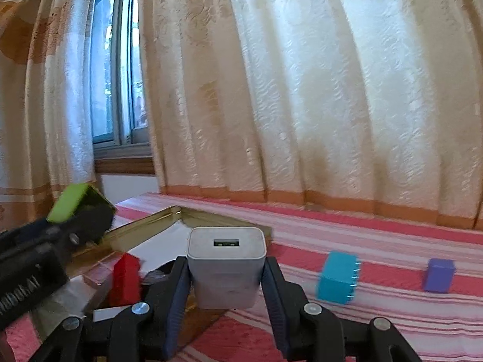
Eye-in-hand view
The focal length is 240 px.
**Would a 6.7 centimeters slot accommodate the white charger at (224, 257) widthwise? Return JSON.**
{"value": true}

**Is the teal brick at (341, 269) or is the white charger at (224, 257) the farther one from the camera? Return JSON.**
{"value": "teal brick"}

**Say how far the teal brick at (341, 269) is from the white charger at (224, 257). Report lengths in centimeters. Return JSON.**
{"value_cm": 19.4}

